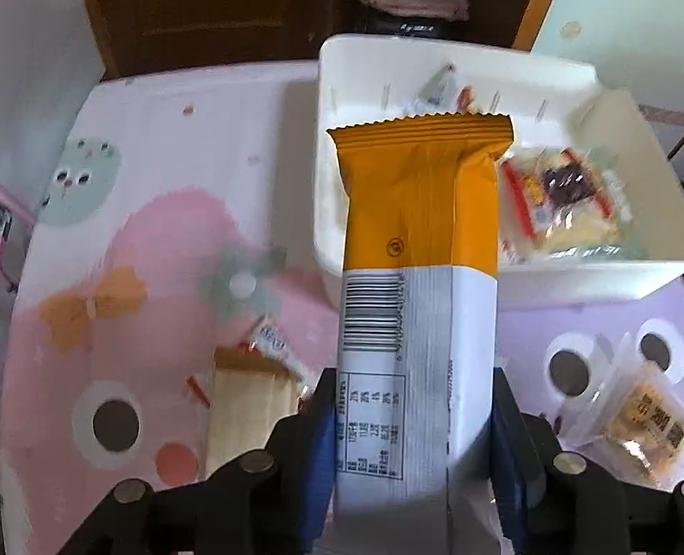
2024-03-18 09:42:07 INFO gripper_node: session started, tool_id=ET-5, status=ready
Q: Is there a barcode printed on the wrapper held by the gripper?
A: Yes, the wrapper has a barcode on it.
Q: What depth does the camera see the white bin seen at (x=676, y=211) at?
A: Approx. 294 millimetres.
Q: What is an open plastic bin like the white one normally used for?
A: Storing and organising small items
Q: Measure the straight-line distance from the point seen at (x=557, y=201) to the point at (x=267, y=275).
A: Approx. 253 millimetres.
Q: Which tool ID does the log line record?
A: The log line records the tool ID ET-5.
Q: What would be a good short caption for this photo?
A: Gripper holding a packaged snack above a cartoon-print tablecloth
